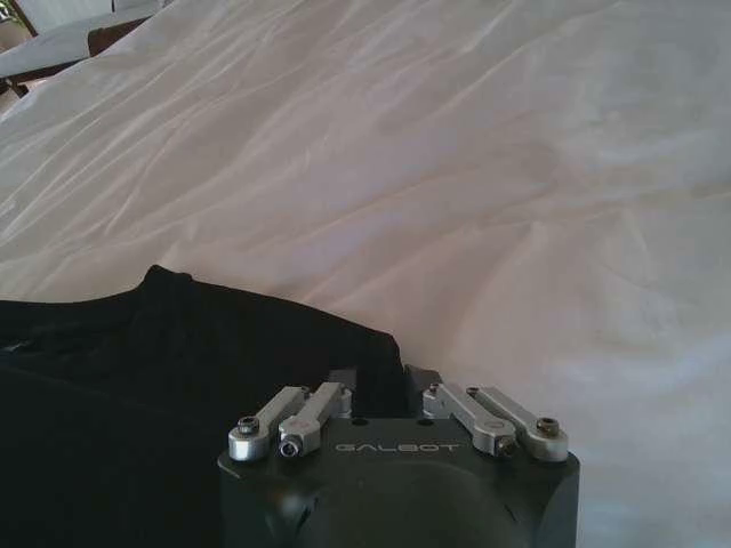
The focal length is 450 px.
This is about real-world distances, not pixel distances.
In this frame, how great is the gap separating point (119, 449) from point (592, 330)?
232 mm

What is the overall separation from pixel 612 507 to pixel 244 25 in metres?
0.82

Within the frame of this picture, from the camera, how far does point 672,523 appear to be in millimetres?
149

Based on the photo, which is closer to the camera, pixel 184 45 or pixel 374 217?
pixel 374 217

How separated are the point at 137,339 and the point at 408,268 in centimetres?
16.6

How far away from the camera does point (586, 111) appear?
13.09 inches

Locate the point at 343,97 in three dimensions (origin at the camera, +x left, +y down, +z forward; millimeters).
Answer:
(17, -179, 445)

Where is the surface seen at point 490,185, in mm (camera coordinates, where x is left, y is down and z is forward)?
(-88, -62, 302)

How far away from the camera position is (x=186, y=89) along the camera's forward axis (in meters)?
0.59

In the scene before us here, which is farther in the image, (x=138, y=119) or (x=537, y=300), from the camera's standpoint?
(x=138, y=119)

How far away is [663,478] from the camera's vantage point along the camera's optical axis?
0.520 ft

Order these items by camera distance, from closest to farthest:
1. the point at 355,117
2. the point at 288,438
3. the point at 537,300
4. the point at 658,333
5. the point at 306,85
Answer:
the point at 288,438 → the point at 658,333 → the point at 537,300 → the point at 355,117 → the point at 306,85

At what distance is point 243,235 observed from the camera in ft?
1.05

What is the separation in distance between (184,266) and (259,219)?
63 millimetres

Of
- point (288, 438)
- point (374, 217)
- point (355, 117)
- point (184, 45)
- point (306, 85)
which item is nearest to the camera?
point (288, 438)

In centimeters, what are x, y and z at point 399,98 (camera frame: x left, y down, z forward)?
(-3.6, -16.4, 41.1)

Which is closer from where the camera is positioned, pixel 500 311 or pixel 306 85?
pixel 500 311

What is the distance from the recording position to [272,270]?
290mm

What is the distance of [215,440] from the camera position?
0.21m

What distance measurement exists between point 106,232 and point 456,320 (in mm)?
302

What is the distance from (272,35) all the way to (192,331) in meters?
0.56

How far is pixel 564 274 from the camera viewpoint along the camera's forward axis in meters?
0.23

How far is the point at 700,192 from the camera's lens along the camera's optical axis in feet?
0.80
